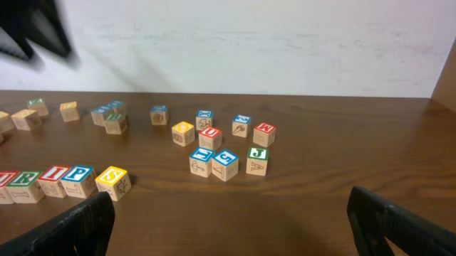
Compared with the jaws, the yellow-topped cube at (112, 180) is off to the left.
The side of the gripper that the green block at (258, 153) is on is the right.
Measured along the approach axis, the fingertips are short of the yellow-topped cube at (112, 180) by 17.2 cm.
